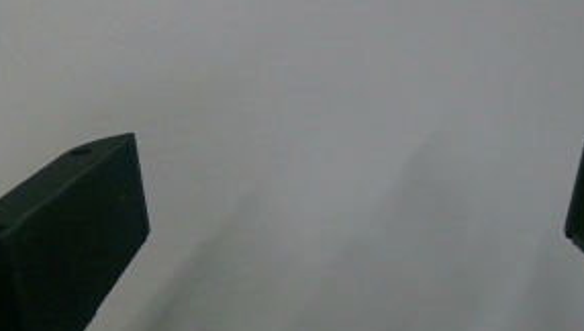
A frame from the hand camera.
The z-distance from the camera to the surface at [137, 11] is 17.2 cm.
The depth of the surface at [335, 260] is 12.6 cm.
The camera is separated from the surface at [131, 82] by 15.6 cm.
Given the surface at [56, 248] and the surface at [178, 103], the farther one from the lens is the surface at [178, 103].
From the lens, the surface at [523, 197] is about 13.8 cm away.
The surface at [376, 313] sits 11.9 cm from the camera.
